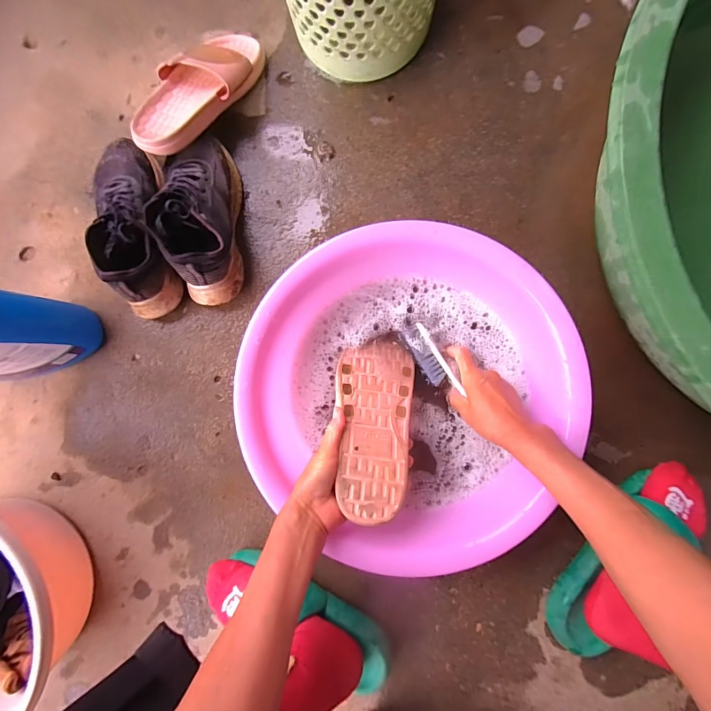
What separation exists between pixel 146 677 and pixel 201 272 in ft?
1.37

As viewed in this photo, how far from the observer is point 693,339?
1.082 feet

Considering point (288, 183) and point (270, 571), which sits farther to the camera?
point (288, 183)

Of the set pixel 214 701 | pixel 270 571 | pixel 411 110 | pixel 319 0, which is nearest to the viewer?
pixel 214 701

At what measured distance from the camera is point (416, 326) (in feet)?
1.58

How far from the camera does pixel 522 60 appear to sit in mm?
548

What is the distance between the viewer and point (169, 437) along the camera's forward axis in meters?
0.54

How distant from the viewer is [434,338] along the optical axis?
1.536 ft

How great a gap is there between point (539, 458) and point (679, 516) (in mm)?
257

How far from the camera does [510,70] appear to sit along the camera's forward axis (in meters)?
0.55

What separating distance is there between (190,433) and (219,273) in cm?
23.9

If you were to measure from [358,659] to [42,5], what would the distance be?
111.6 cm

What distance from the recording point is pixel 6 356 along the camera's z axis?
444mm

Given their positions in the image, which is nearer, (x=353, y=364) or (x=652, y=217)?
(x=652, y=217)

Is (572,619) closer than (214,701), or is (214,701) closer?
(214,701)

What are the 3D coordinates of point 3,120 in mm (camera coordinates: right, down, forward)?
(-575, -385, 594)

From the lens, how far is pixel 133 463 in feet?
1.79

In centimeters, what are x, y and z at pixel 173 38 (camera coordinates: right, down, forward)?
(-29.5, -51.4, 58.8)

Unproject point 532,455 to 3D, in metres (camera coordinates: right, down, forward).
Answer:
(0.177, 0.100, 0.363)

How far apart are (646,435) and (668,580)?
310 mm

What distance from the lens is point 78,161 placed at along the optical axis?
0.58 m

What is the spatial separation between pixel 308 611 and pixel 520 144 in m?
0.71

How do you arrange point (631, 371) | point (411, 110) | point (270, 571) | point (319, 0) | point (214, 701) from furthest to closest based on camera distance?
point (411, 110) → point (631, 371) → point (319, 0) → point (270, 571) → point (214, 701)
